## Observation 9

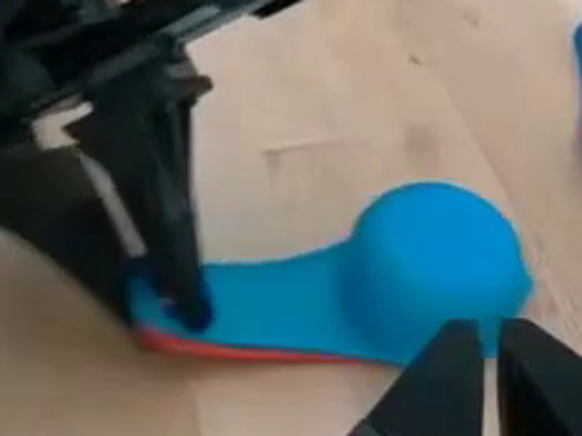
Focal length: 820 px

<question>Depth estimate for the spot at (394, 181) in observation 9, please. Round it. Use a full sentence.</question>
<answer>The spot at (394, 181) in observation 9 lies at roughly 33 centimeters from the camera.</answer>
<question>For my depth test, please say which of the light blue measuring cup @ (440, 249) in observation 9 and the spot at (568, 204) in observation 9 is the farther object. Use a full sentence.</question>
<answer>Between the spot at (568, 204) in observation 9 and the light blue measuring cup @ (440, 249) in observation 9, the one that lies farther from the camera is the spot at (568, 204) in observation 9.</answer>
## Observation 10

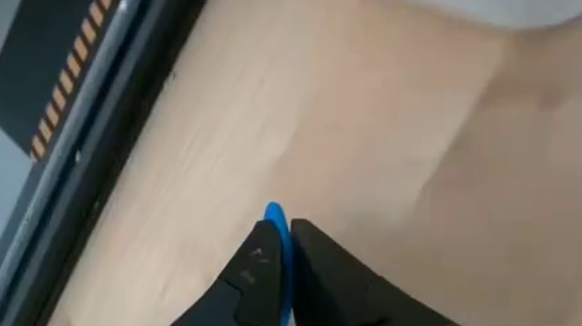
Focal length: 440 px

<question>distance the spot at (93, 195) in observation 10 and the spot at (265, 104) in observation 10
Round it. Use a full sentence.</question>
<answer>In the real scene, the spot at (93, 195) in observation 10 and the spot at (265, 104) in observation 10 are separated by 9 centimeters, point to point.</answer>
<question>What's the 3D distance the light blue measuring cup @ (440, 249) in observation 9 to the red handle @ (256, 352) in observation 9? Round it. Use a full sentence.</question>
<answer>A straight line from the light blue measuring cup @ (440, 249) in observation 9 to the red handle @ (256, 352) in observation 9 would be 7 centimeters long.</answer>
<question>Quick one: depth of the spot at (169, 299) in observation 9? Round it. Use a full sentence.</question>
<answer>The distance between the lens and the spot at (169, 299) in observation 9 is 26 centimeters.</answer>
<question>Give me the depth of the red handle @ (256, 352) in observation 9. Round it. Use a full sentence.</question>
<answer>The depth of the red handle @ (256, 352) in observation 9 is 26 centimeters.</answer>
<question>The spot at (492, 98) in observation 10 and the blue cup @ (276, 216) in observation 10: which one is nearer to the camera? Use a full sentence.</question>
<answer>Comparing the spot at (492, 98) in observation 10 with the blue cup @ (276, 216) in observation 10, the nearer to the camera is the blue cup @ (276, 216) in observation 10.</answer>
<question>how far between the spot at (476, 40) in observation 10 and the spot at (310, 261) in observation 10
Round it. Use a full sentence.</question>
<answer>As the crow flies, the spot at (476, 40) in observation 10 to the spot at (310, 261) in observation 10 is 9 centimeters.</answer>
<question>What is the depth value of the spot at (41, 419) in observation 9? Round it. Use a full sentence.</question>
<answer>The depth of the spot at (41, 419) in observation 9 is 25 centimeters.</answer>
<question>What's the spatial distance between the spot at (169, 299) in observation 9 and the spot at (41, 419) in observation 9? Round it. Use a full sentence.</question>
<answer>The straight-line distance between the spot at (169, 299) in observation 9 and the spot at (41, 419) in observation 9 is 5 centimeters.</answer>
